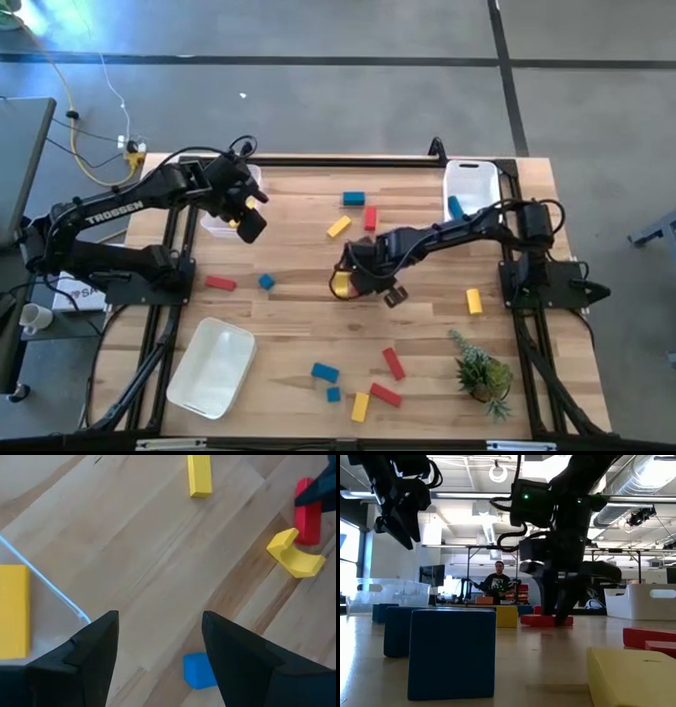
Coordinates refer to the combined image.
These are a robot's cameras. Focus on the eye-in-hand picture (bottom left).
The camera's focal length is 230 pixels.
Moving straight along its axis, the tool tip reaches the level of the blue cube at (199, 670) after 11 centimeters.
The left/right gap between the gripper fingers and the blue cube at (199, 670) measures 5 centimeters to the right.
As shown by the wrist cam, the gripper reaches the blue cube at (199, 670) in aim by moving down.
